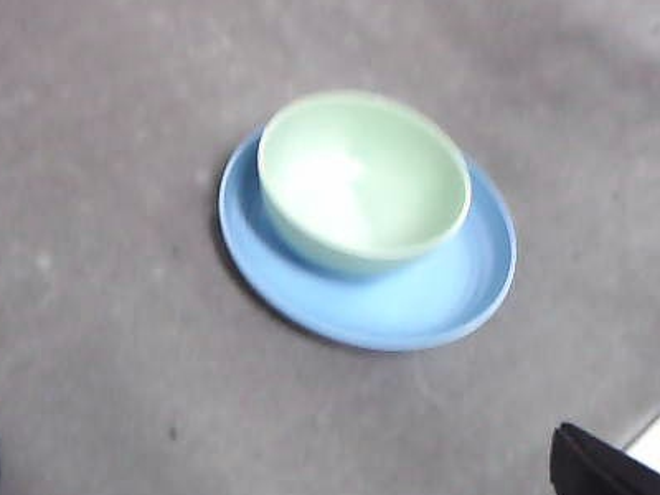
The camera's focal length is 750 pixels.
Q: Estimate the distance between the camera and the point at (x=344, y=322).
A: Around 18.2 in.
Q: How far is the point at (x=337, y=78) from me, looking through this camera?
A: Around 24.3 in.
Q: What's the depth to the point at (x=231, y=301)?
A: 18.1 in or so.
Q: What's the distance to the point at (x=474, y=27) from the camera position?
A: Looks like 27.7 in.
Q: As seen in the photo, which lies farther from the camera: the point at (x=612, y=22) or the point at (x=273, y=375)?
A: Probably the point at (x=612, y=22).
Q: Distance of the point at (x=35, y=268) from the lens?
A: About 17.3 in from the camera.
